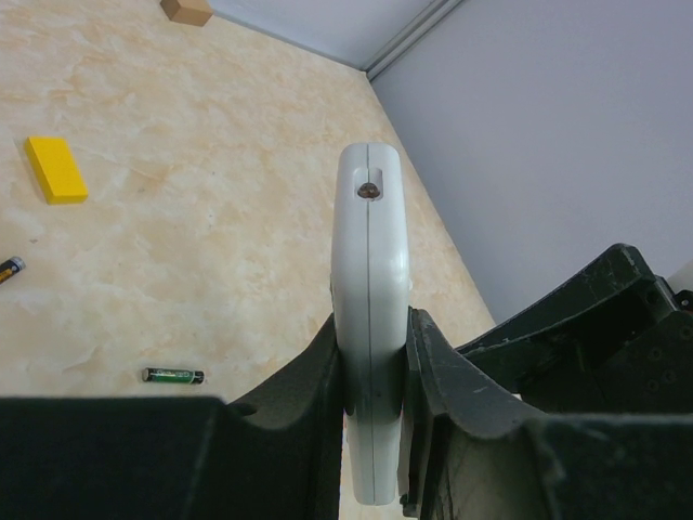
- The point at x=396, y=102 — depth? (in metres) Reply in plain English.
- From the lens, the point at x=396, y=102 is about 0.933 metres away.
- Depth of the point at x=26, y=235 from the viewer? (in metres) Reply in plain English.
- Looking through the camera, the point at x=26, y=235 is about 0.332 metres away.
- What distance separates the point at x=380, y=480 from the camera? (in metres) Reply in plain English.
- The estimated depth of the point at x=380, y=480 from the camera is 0.138 metres.
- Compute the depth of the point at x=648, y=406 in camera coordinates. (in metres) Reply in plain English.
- From the lens, the point at x=648, y=406 is about 0.175 metres away.
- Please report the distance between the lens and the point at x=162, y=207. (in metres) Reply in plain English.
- The camera is separated from the point at x=162, y=207 by 0.423 metres.
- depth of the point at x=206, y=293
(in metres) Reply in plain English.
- The estimated depth of the point at x=206, y=293 from the camera is 0.413 metres.
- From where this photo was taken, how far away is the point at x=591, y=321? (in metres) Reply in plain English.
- The point at x=591, y=321 appears at a camera distance of 0.195 metres.
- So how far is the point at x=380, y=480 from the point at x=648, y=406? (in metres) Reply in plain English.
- The direct distance between the point at x=380, y=480 and the point at x=648, y=406 works out to 0.116 metres.
